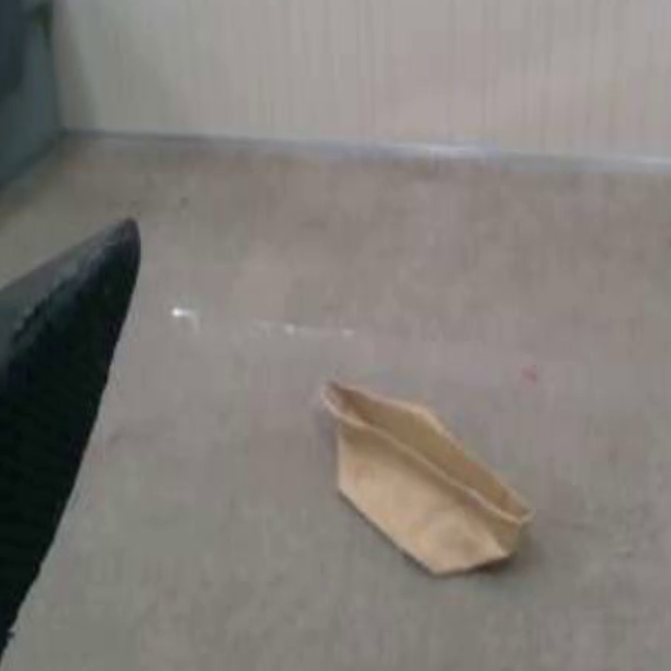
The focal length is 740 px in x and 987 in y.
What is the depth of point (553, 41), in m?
1.061
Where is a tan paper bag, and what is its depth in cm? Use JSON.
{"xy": [439, 505], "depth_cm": 57.1}
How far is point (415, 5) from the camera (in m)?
1.082
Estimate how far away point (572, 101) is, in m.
1.088
